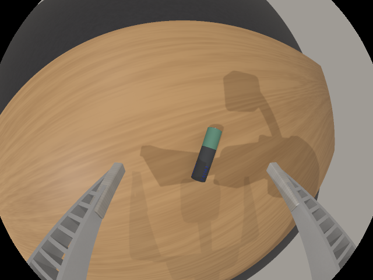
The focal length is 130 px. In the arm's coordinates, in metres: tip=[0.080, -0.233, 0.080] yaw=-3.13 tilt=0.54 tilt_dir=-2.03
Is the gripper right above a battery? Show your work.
Battery: pixel (206, 154)
Going straight down, the gripper lands at: (184, 159)
Gap right in the picture: about 0.015 m
Gap up in the picture: about 0.007 m
Picture right, in the arm's axes = (cos(yaw), sin(yaw)) = (cos(-3.13), sin(-3.13)) = (-1.000, -0.012)
Picture up, in the arm's axes = (-sin(yaw), cos(yaw)) = (0.012, -1.000)
Move = gap right * picture right + gap up * picture up = 0.015 * (-1.000, -0.012) + 0.007 * (0.012, -1.000) = (-0.015, -0.007) m
Target = tip + move = (0.080, -0.233) + (-0.015, -0.007) = (0.065, -0.240) m
Length of the move = sqrt((-0.015)^2 + (-0.007)^2) = 0.017 m
Lined up (within 0.02 m)? 0.017 < 0.02, so yes
